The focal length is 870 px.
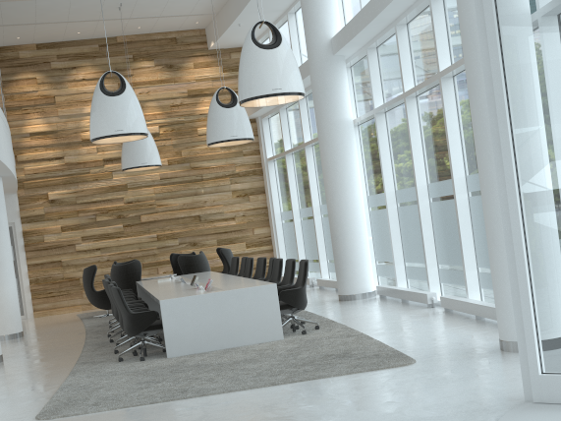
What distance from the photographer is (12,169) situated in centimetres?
1649

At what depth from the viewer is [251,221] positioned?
73.8 feet

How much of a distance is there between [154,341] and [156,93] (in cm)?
1137

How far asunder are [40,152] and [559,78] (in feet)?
57.9

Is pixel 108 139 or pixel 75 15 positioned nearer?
pixel 108 139

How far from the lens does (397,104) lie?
13855mm

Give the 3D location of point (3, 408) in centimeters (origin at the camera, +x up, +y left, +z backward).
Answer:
(-200, 280, -878)

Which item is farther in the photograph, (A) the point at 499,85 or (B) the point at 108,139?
(B) the point at 108,139

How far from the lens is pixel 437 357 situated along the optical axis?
8.42 meters

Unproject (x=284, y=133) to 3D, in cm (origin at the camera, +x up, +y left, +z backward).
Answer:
(183, -10, -2083)

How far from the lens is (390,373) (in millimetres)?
7916

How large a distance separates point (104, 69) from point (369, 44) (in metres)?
9.56

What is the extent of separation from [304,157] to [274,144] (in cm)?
226

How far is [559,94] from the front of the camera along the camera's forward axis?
19.1 ft

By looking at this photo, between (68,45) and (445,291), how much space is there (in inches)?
511

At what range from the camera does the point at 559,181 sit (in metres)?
5.86

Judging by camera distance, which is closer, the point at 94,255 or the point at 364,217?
the point at 364,217

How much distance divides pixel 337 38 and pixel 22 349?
24.3 ft

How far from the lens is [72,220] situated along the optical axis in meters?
21.7

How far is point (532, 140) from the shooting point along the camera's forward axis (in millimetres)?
5968

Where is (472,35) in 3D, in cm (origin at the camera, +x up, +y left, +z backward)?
(163, -180, -822)

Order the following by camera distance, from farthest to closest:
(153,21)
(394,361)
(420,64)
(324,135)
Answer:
(153,21), (324,135), (420,64), (394,361)

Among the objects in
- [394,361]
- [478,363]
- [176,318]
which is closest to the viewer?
[478,363]
